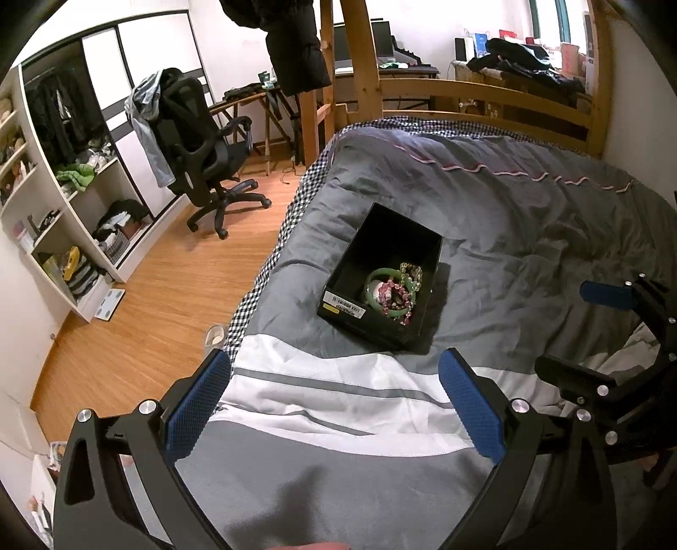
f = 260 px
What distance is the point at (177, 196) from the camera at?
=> It's roughly 74.4 in from the lens.
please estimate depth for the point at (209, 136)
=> It's about 44.1 in away.
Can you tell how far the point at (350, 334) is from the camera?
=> Somewhere near 12.6 in.
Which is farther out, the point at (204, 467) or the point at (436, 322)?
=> The point at (436, 322) is farther.
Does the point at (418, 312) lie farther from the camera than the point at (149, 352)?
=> no
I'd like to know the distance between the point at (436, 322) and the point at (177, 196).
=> The distance is about 91.2 in.
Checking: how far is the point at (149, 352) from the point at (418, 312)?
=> 50.7 in
